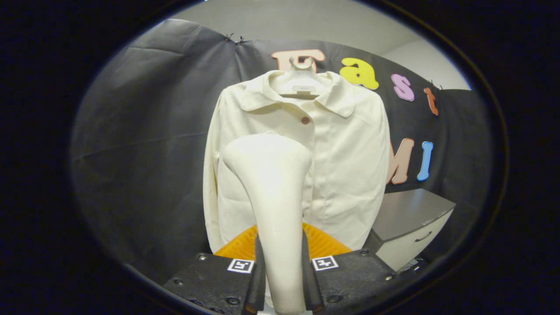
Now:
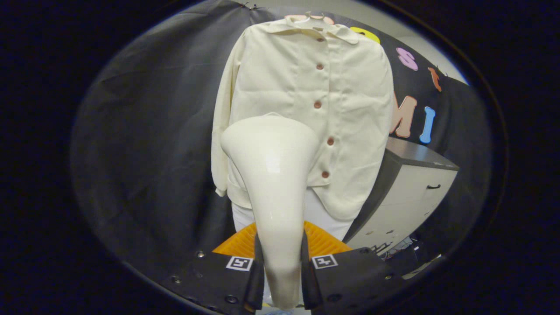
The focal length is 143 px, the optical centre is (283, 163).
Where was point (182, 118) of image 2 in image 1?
[175, 198]
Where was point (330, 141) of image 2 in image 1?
hidden
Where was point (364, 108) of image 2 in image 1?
[349, 209]
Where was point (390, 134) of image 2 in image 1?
[386, 185]
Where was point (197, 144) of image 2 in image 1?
[194, 221]
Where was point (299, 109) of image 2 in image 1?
hidden
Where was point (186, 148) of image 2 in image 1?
[184, 224]
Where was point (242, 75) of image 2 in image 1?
[222, 177]
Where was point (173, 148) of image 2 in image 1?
[173, 224]
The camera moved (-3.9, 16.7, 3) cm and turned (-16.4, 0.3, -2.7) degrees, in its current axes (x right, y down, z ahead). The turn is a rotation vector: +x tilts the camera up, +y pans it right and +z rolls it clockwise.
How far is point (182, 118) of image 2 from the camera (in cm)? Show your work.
In image 1: (175, 198)
Lens distortion: too large to triangulate
Depth ~ 34.1 cm
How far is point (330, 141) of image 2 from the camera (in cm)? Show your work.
In image 1: hidden, so can't triangulate
Depth ~ 27.2 cm
